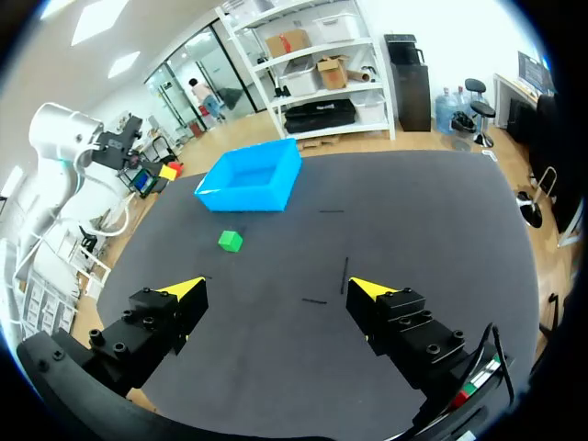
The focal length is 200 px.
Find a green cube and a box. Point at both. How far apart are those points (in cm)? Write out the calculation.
Green cube: at (231, 241), depth ~ 35.4 cm
Box: at (241, 201), depth ~ 40.6 cm
Difference in the image plane ~ 7.8 cm
Depth difference = 40.6 - 35.4 = 5.2 cm
Straight-line distance = sqrt(difference in the image plane**2 + depth difference**2) = sqrt(7.8**2 + 5.2**2) = 9.4 cm
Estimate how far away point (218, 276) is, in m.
0.348
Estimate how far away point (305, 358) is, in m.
0.201
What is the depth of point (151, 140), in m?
3.471
